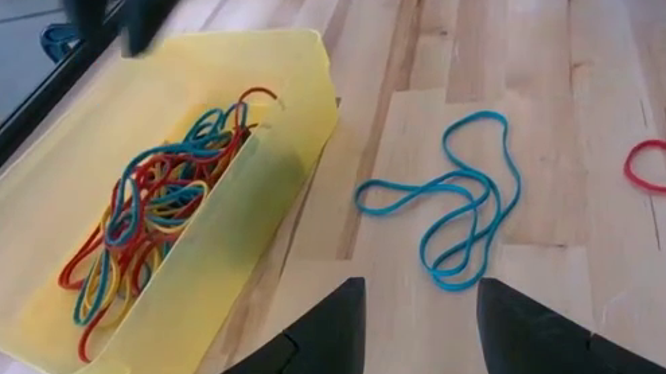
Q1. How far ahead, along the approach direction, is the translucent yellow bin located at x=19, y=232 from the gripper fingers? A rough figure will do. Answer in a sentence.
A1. The forward distance from the fingertips along the tool axis to the translucent yellow bin located at x=19, y=232 is 19 cm.

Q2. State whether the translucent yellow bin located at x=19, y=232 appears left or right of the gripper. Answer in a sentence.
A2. Relative to the end effector, the translucent yellow bin located at x=19, y=232 falls on the left.

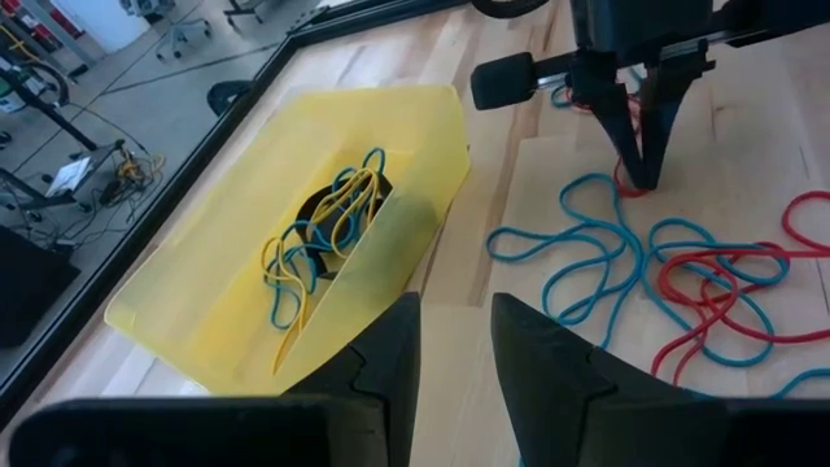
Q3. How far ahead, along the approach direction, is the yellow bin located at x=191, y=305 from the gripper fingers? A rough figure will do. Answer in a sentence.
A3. The forward distance from the fingertips along the tool axis to the yellow bin located at x=191, y=305 is 21 cm.

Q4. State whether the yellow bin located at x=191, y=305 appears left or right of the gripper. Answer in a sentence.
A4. Relative to the end effector, the yellow bin located at x=191, y=305 falls on the left.

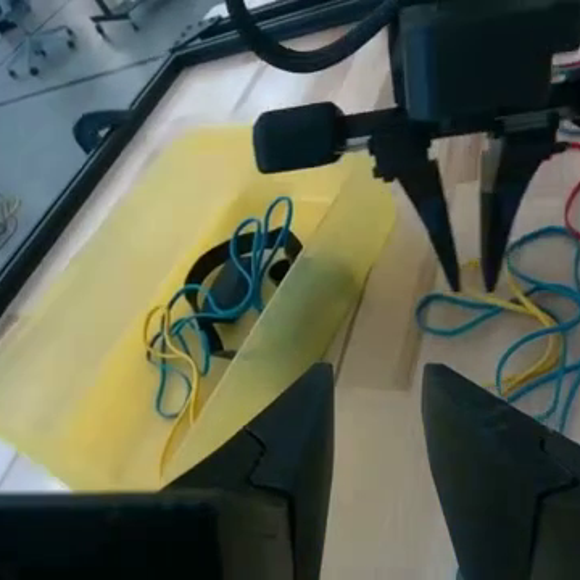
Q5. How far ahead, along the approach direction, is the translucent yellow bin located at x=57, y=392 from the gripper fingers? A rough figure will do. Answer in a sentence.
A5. The forward distance from the fingertips along the tool axis to the translucent yellow bin located at x=57, y=392 is 22 cm.

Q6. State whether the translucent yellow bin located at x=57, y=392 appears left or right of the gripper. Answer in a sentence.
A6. Relative to the end effector, the translucent yellow bin located at x=57, y=392 falls on the left.

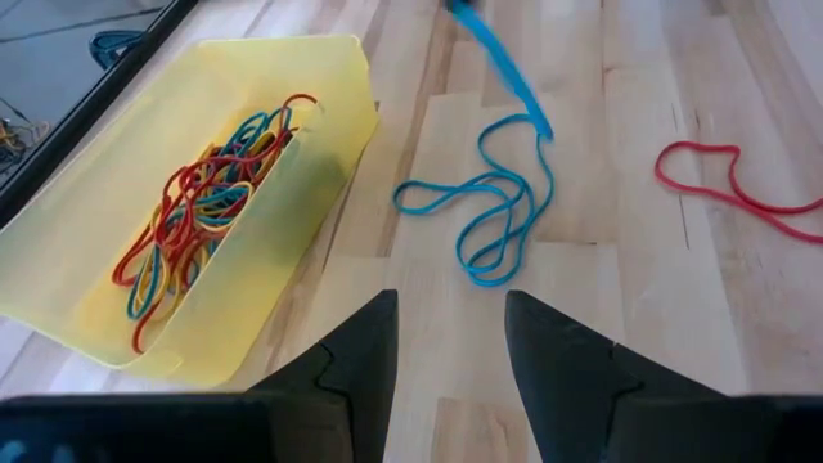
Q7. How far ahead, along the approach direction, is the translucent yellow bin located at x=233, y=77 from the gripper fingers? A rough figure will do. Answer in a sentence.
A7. The forward distance from the fingertips along the tool axis to the translucent yellow bin located at x=233, y=77 is 31 cm.

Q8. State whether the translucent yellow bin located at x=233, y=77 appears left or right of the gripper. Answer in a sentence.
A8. Relative to the end effector, the translucent yellow bin located at x=233, y=77 falls on the left.

